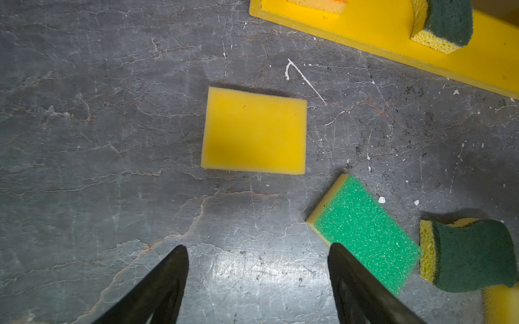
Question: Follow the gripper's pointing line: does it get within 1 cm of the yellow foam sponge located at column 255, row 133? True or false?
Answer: False

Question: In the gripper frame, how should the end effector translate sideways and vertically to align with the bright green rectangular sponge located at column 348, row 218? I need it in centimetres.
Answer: Shift 9.6 cm to the right and 5.4 cm down.

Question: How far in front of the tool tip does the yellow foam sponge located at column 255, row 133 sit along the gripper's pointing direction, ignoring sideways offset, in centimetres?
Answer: That'd be 10.0 cm.

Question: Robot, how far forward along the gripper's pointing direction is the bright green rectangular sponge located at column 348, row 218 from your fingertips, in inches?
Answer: Close to 3.1 in.

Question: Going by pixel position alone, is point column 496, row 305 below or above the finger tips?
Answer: Point column 496, row 305 appears below the finger tips in the picture.

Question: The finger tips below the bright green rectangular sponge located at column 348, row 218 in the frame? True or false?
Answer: True.

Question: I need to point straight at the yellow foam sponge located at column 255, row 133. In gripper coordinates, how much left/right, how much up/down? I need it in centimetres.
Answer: The alignment correction needed for the yellow foam sponge located at column 255, row 133 in the tool frame is 0.2 cm to the left and 2.8 cm up.

